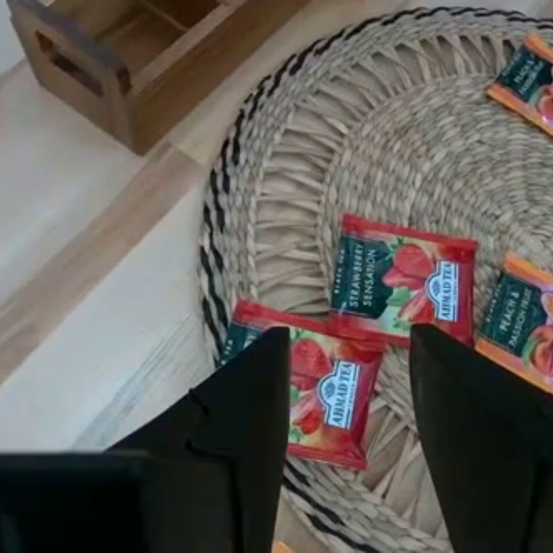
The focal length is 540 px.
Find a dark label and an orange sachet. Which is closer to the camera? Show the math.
Dark label: at (365, 259), depth ≈ 28.1 cm
Orange sachet: at (543, 85), depth ≈ 34.8 cm
Compare the depths: 28.1 < 34.8
Answer: dark label
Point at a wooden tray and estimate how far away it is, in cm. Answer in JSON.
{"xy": [137, 39], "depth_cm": 31.8}
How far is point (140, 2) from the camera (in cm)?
32.0
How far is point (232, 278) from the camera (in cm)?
27.4
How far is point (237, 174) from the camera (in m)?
0.298
